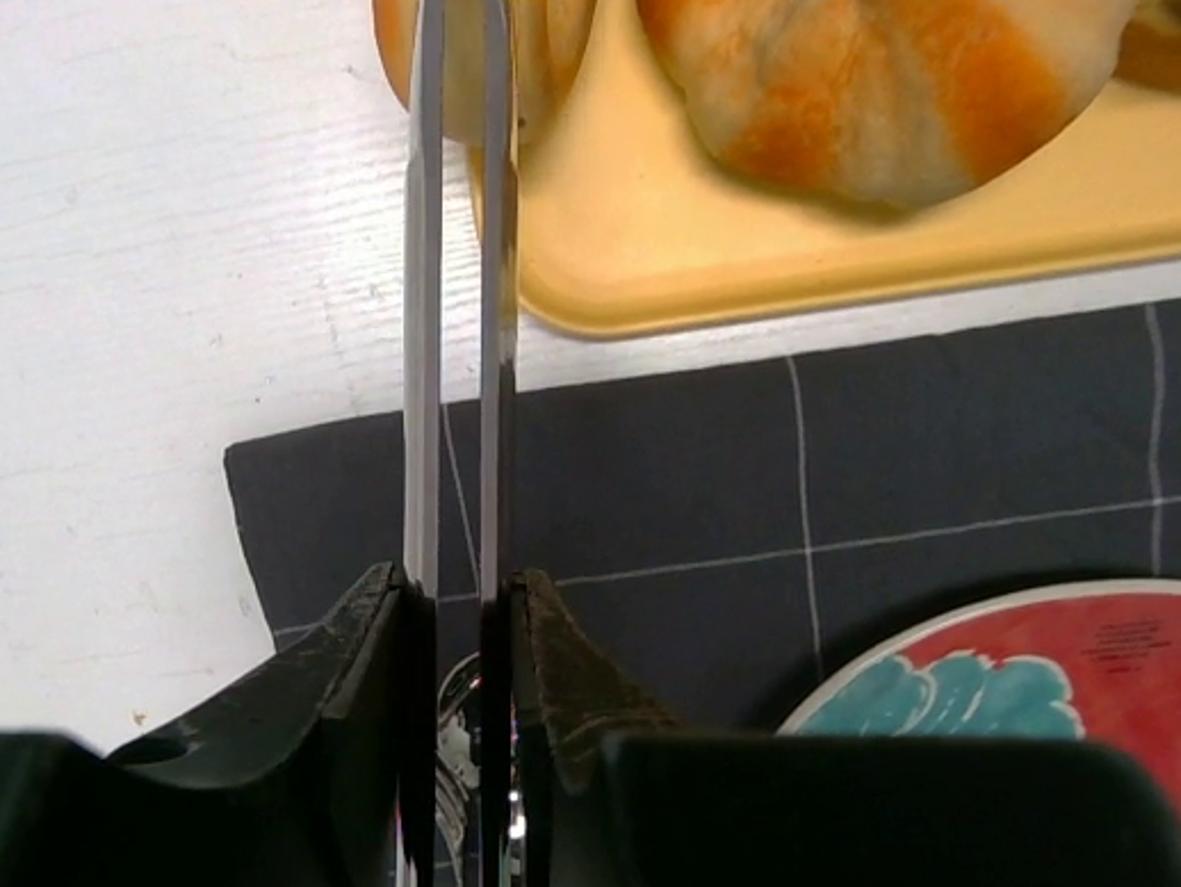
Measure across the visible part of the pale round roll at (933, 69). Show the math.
Real size ~ 9.7 cm
Endpoints: (664, 69), (1113, 69)
Apparent size = 1113 - 664 = 449 px
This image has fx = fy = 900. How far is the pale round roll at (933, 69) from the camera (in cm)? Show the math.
Distance = focal length * real size / apparent size = 900 * 9.7 / 449 = 19.4 cm
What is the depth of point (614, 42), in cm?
24.1
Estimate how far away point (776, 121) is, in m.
0.206
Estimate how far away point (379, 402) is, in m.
0.267
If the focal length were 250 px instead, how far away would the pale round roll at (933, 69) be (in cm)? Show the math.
Distance = focal length * real size / apparent size = 250 * 9.7 / 449 = 5.4 cm
